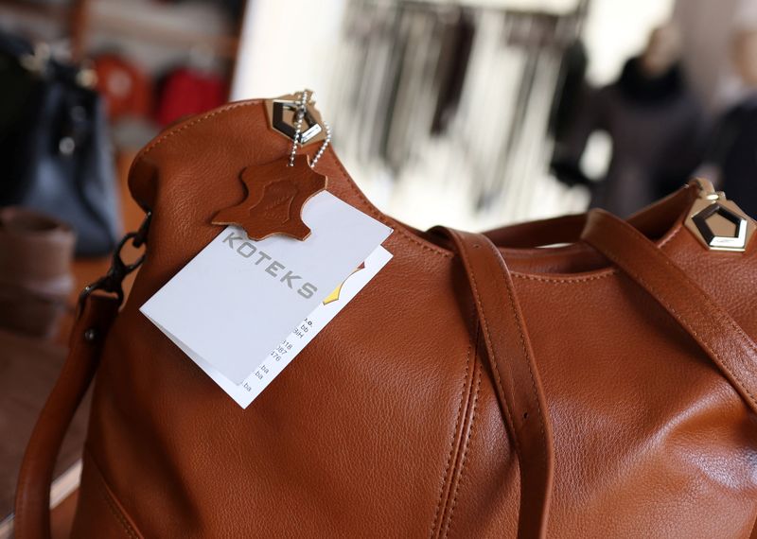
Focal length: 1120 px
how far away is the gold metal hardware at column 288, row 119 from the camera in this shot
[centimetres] 44.8 cm
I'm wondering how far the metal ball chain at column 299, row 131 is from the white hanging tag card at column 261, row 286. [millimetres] 68 mm
